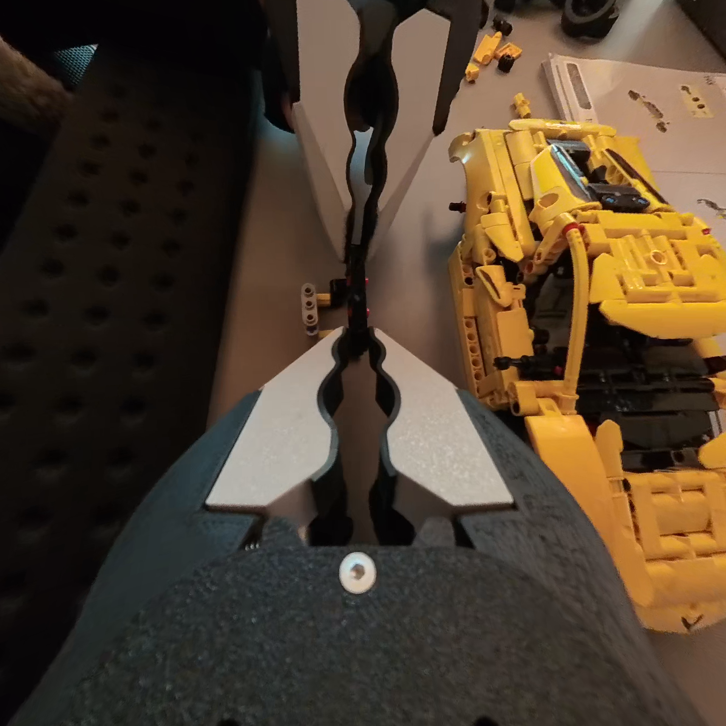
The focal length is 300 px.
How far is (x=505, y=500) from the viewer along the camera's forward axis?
0.210 ft

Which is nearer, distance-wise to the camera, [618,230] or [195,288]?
[618,230]

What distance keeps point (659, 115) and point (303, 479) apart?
0.416 m

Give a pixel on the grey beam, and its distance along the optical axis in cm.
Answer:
(309, 309), 17.0 cm

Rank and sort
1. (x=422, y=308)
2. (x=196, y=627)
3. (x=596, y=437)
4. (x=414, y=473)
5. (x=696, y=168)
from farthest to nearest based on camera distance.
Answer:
(x=696, y=168) > (x=422, y=308) > (x=596, y=437) > (x=414, y=473) > (x=196, y=627)

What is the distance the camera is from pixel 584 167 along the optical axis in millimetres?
177

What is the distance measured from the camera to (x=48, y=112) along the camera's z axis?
193 mm

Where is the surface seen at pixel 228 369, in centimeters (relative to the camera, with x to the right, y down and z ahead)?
(-7.3, 0.4, 16.5)

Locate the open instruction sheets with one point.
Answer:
(648,118)

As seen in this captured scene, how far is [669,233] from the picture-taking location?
13.6cm

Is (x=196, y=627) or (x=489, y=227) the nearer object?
(x=196, y=627)

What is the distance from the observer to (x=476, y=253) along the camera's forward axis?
16.4cm

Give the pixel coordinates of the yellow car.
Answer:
(589, 334)

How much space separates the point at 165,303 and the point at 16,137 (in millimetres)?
176

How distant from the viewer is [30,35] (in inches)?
7.90

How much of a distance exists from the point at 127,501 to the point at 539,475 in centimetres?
14.8

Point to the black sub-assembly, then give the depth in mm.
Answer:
[356,298], 150 mm

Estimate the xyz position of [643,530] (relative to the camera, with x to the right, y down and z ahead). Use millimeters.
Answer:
(110, 65, 119)

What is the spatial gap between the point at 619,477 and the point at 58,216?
0.935 feet

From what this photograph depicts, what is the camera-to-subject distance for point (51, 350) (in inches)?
5.30

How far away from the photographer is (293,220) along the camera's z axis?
0.202 m
